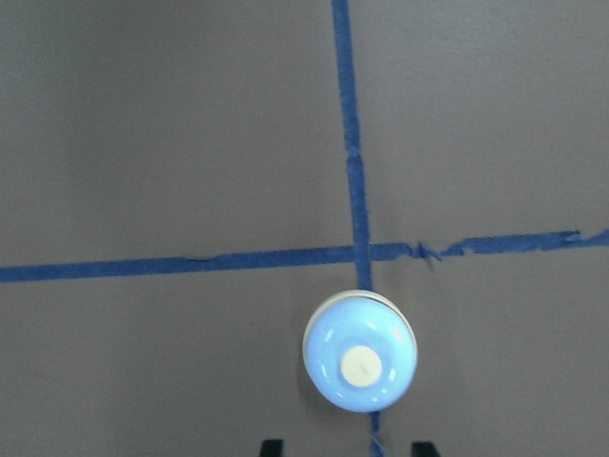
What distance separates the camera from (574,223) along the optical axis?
25.5 centimetres

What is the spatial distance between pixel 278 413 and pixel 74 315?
142mm

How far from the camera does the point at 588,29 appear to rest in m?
0.258

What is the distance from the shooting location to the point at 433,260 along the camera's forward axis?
0.856 feet

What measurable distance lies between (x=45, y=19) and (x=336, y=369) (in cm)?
28.6

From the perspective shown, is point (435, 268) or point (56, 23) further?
point (56, 23)

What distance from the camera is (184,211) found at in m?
0.275

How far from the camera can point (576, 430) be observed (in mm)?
251

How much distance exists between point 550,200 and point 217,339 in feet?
0.705

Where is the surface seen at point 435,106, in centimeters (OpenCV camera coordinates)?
(7.8, -7.2, 26.4)

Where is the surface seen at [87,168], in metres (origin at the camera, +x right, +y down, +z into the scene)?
(-0.140, -0.037, 0.281)

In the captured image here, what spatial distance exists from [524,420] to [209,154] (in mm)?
244

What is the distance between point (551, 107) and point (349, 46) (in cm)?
12.5

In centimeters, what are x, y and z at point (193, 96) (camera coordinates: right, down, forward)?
(-7.0, -8.2, 27.6)

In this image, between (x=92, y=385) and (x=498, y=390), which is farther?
(x=92, y=385)

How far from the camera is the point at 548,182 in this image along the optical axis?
0.843 ft

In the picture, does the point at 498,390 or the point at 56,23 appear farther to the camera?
the point at 56,23

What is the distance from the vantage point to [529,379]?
0.254 m

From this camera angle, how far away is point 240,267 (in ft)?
0.889

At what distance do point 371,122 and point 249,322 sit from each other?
0.142 meters

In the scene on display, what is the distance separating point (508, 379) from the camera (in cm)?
25.5
